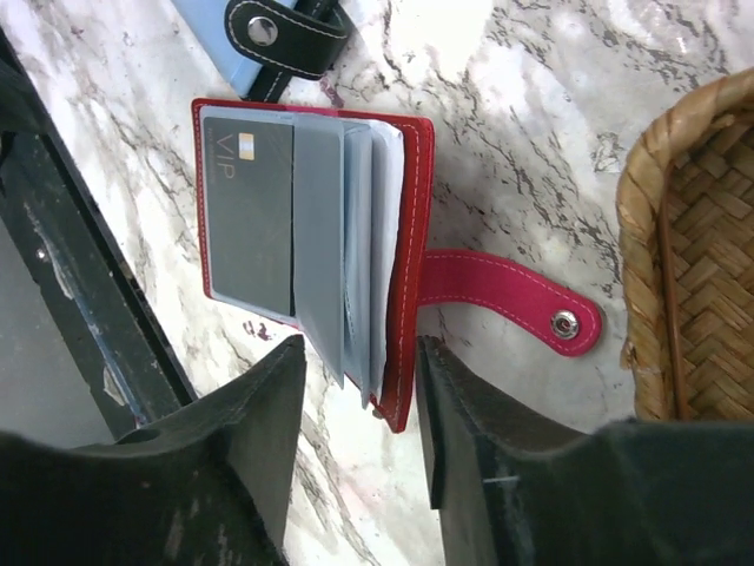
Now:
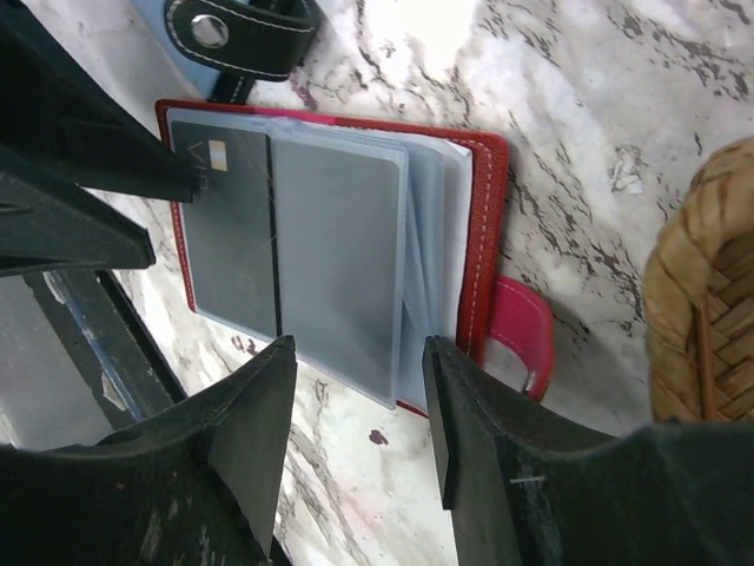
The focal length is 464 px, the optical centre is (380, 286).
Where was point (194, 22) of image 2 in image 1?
[250, 23]
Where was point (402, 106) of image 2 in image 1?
[419, 103]
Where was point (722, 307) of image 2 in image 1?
[685, 264]
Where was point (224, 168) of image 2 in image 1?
[251, 157]
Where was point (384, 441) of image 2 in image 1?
hidden
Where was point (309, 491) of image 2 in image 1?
[308, 474]
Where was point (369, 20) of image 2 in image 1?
[393, 32]
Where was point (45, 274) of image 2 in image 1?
[56, 269]
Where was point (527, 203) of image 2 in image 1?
[524, 184]
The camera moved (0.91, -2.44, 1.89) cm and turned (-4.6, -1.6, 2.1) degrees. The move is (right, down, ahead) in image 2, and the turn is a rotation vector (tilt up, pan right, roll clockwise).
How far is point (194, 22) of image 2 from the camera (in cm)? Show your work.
In image 1: (250, 23)
Lens distortion: small
Corrected for the turn = (250, 23) rotated by (4.6, 1.6, -2.1) degrees = (247, -21)
Disparity in x = 247 - 194 = 53 px
Pixels from centre = 247 - 380 = -133 px
Depth = (focal length · move right - pixels from centre · move ahead) / disparity = (464 · 0.91 - (-133) · 1.89) / 53 = (422.24 - (-251.37)) / 53 = 673.61 / 53 = 12.7 cm
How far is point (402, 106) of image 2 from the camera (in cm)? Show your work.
In image 1: (419, 103)
Lens distortion: small
Corrected for the turn = (419, 103) rotated by (4.6, 1.6, -2.1) degrees = (426, 56)
Disparity in y = 56 - 106 = -50 px
Pixels from centre = 56 - 286 = -230 px
Depth = (focal length · move down - pixels from centre · move ahead) / disparity = (464 · (-2.44) - (-230) · 1.89) / (-50) = (-1132.16 - (-434.7)) / (-50) = -697.46 / (-50) = 13.9 cm
